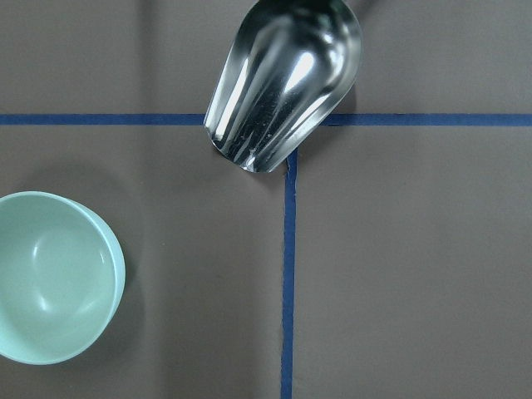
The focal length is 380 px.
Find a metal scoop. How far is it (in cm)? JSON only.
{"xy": [283, 83], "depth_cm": 30.9}
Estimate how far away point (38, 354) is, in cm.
31.8
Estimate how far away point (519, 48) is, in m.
0.310
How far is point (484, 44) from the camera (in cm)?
31.3
